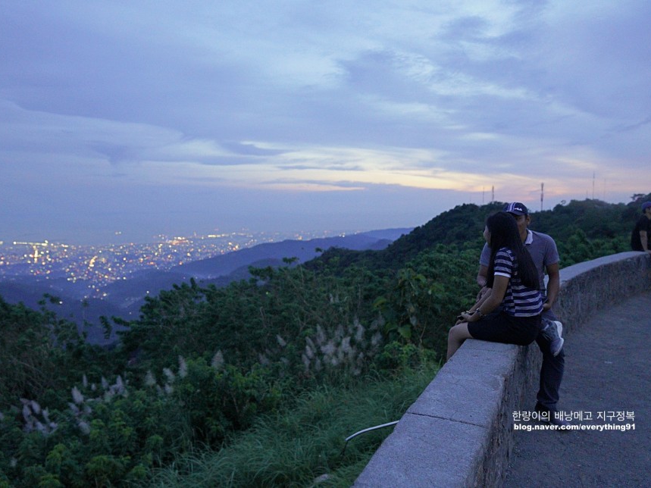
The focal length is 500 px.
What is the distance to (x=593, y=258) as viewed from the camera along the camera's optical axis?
11.5 meters

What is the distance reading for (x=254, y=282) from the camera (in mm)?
8693

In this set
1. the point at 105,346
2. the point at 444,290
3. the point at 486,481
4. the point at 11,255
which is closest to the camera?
the point at 486,481

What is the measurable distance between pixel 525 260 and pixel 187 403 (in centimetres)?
341

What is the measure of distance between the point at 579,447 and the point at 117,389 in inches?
204

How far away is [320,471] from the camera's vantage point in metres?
3.58

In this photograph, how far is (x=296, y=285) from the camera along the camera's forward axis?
25.6ft

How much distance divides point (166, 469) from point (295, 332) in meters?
3.26

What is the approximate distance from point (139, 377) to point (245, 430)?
3286mm

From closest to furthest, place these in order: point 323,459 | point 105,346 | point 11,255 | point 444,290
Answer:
point 323,459 → point 444,290 → point 105,346 → point 11,255

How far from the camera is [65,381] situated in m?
7.81

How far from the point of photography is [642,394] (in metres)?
4.61

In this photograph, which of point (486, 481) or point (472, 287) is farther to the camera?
point (472, 287)

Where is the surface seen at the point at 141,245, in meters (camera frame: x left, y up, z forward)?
(10.19, -0.11, 27.40)

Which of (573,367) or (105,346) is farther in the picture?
(105,346)

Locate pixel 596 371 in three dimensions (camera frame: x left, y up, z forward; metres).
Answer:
(-2.76, -1.30, 5.19)

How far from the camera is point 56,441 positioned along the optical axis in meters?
4.55

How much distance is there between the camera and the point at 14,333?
8.71 m

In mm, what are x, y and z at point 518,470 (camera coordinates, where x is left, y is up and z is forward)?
(-1261, -1484, 3310)

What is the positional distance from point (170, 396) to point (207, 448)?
818mm

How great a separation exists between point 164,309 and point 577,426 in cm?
695

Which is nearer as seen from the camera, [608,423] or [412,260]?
[608,423]

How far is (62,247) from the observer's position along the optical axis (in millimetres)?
26236
